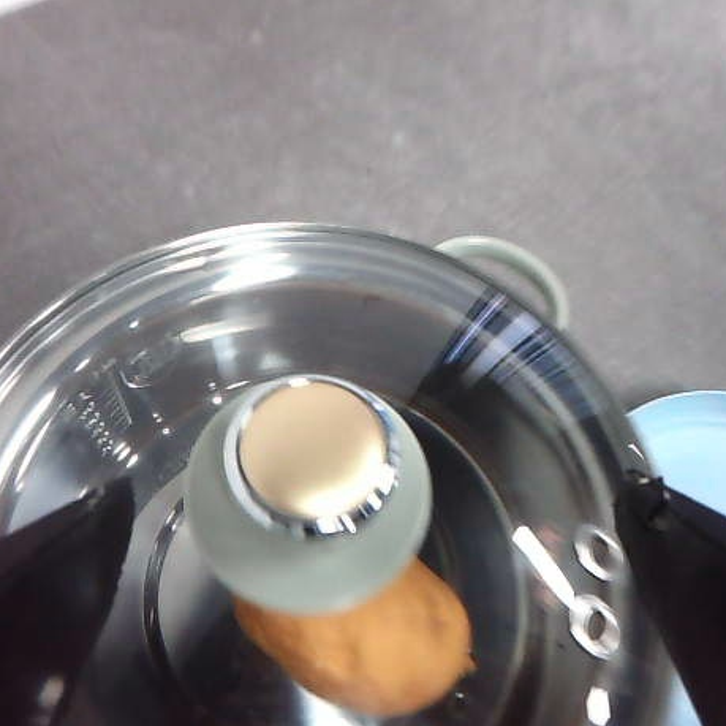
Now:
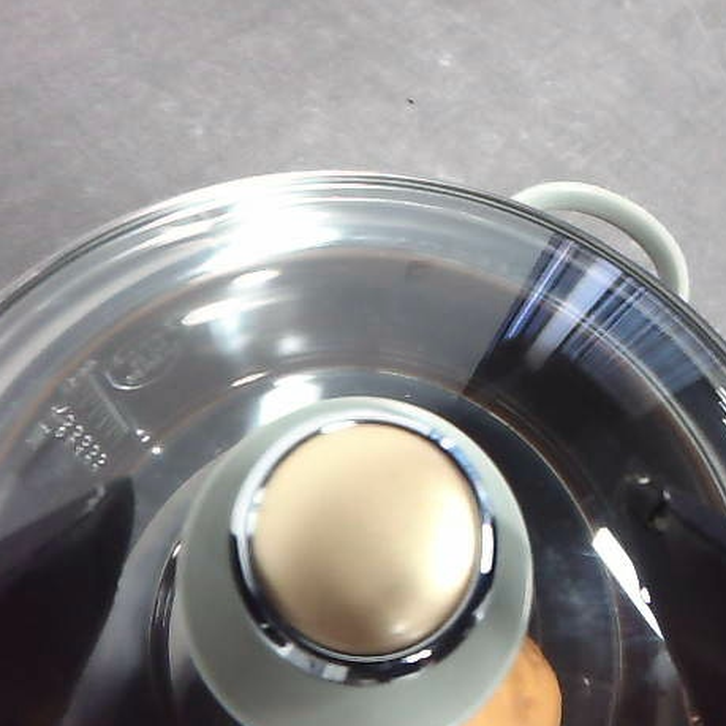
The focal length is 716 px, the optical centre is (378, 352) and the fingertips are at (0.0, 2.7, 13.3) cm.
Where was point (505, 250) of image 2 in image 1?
[428, 285]
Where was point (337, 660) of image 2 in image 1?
[294, 519]
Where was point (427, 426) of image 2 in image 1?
[364, 392]
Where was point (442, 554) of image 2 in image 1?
[361, 461]
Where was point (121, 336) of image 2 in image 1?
[133, 341]
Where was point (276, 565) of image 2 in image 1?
[256, 463]
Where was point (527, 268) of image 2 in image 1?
[445, 299]
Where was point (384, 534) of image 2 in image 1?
[325, 448]
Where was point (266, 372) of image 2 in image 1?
[246, 381]
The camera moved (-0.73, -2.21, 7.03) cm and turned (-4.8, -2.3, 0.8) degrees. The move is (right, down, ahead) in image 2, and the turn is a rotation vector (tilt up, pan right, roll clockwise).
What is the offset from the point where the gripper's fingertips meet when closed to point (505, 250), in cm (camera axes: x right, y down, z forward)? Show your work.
Same point in image 1: (428, 285)
Lens distortion: small
With the camera's turn undone = (428, 285) rotated by (4.8, 2.3, -0.8) degrees = (456, 223)
Parallax in x = 456 − 505 = -49 px
Pixels from centre = 456 − 378 = 78 px
Depth = (focal length × move right − pixels from centre × move ahead) / parallax = (716 × (-0.73) − 78 × 7.03) / (-49) = (-522.68 − 548.34) / (-49) = -1071.02 / (-49) = 21.9 cm
Right of the camera = (x − centre x) × depth / focal length = (505 − 378) × 21.9 / 716 = 3.9 cm
Down from the camera = (y − centre y) × depth / focal length = (250 − 352) × 21.9 / 716 = -3.1 cm
From the fingertips = (right, down, depth) − fingertips = (3.9, -3.1, 21.9) − (0.0, 2.7, 13.3) = (3.9, -5.8, 8.6) cm
Between the fingers? no
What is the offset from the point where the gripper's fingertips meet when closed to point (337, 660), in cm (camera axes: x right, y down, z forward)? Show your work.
Same point in image 1: (294, 519)
Lens distortion: small
With the camera's turn undone = (294, 519) rotated by (4.8, 2.3, -0.8) degrees = (326, 457)
Parallax in y = 457 − 660 = -203 px
Pixels from centre = 457 − 352 = 105 px
Depth = (focal length × move down − pixels from centre × move ahead) / parallax = (716 × (-2.21) − 105 × 7.03) / (-203) = (-1582.36 − 738.15) / (-203) = -2320.51 / (-203) = 11.4 cm
Right of the camera = (x − centre x) × depth / focal length = (337 − 378) × 11.4 / 716 = -0.7 cm
Down from the camera = (y − centre y) × depth / focal length = (660 − 352) × 11.4 / 716 = 4.9 cm
From the fingertips = (right, down, depth) − fingertips = (-0.7, 4.9, 11.4) − (0.0, 2.7, 13.3) = (-0.7, 2.2, -1.9) cm
Between the fingers? maybe
